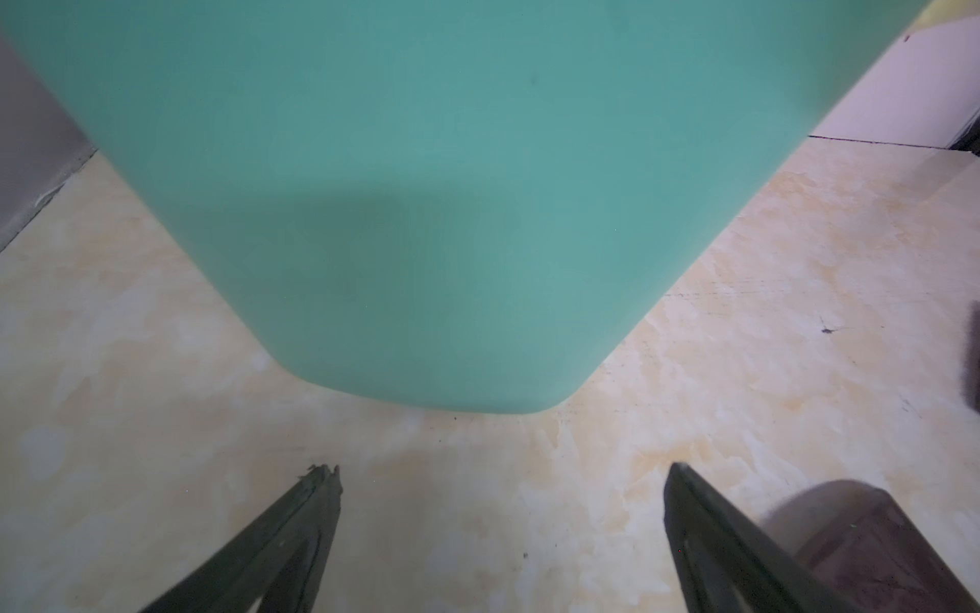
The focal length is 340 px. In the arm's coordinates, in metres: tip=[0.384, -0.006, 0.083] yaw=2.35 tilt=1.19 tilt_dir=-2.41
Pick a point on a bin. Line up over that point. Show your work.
Bin: pixel (423, 186)
Spot straight below the gripper: (470, 537)
Error right in the image ≈ -0.023 m
Error up in the image ≈ 0.038 m
Image right, in the arm's axes = (cos(yaw), sin(yaw)) = (cos(2.35), sin(2.35)) = (-0.703, 0.711)
Image up, in the arm's axes = (-sin(yaw), cos(yaw)) = (-0.711, -0.703)
Move = error right × image right + error up × image up = -0.023 × (-0.703, 0.711) + 0.038 × (-0.711, -0.703) = (-0.011, -0.043) m
Target = tip + move = (0.384, -0.006) + (-0.011, -0.043) = (0.373, -0.049) m
Length of the move = √((-0.011)² + (-0.043)²) = 0.044 m
Already lined up (within 0.02 m)? 0.044 ≥ 0.02, so no
